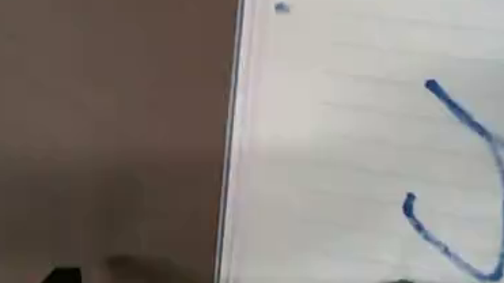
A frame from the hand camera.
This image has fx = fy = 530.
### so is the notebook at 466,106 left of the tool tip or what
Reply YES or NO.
NO.

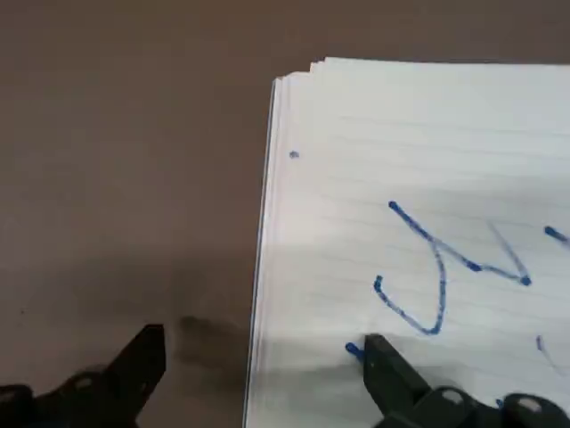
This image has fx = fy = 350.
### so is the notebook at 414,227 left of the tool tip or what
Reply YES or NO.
NO.

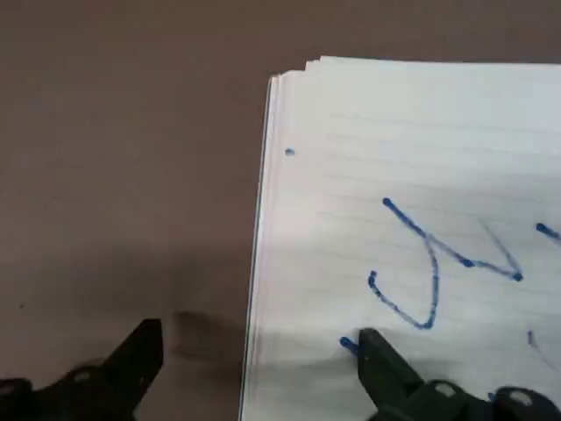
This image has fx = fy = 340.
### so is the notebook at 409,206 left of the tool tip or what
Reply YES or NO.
NO.

